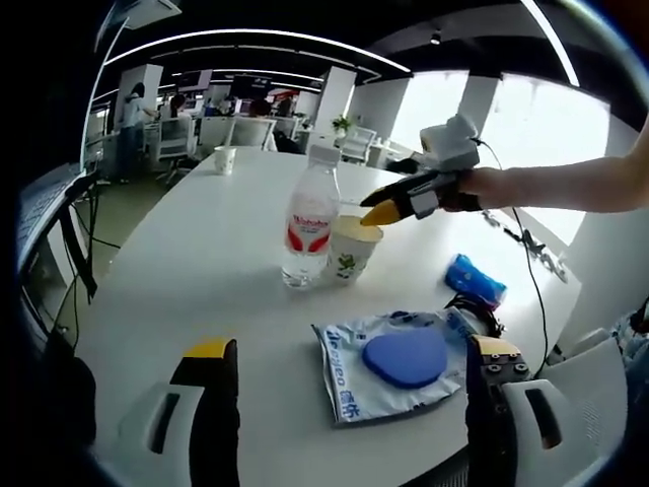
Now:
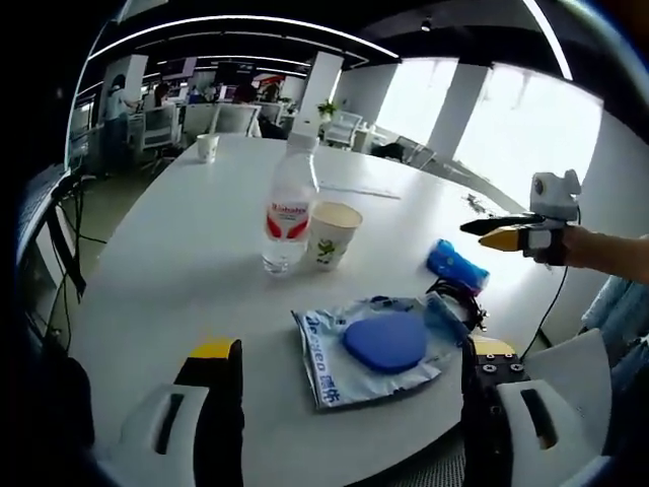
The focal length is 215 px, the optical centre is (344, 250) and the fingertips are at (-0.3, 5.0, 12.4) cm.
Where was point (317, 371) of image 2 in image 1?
[336, 386]
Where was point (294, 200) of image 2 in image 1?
[316, 213]
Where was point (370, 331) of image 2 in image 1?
[390, 346]
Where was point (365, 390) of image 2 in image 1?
[385, 405]
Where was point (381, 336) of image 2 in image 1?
[401, 351]
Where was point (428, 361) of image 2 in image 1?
[448, 376]
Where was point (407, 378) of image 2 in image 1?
[427, 394]
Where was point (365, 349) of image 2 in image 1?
[385, 364]
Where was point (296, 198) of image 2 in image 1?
[319, 211]
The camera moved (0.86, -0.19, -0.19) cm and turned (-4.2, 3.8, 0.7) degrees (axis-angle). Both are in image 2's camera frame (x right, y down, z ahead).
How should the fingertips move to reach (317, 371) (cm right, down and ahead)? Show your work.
Same point in image 1: (336, 386)
Lens distortion: too large to triangulate
Estimated depth ≈ 17.3 cm
Right of the camera ≈ -2.5 cm
Down from the camera ≈ 11.1 cm
Offset = (right, down, depth) - fingertips = (-2.5, 11.1, 17.3) - (-0.3, 5.0, 12.4) = (-2.2, 6.1, 4.9) cm
Is that point where the fingertips would close? no
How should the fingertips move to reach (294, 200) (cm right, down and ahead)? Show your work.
Same point in image 1: (316, 213)
Lens distortion: small
Without the rotation = (316, 213) rotated by (4.2, -3.8, -0.7) degrees = (300, 196)
Disparity in x = 300 - 294 = 6 px, too small to triangulate
Estimated depth ≈ 20.9 cm
Right of the camera ≈ -5.0 cm
Down from the camera ≈ -5.1 cm
Offset = (right, down, depth) - fingertips = (-5.0, -5.1, 20.9) - (-0.3, 5.0, 12.4) = (-4.7, -10.1, 8.5) cm
Is that point where the fingertips would close? no
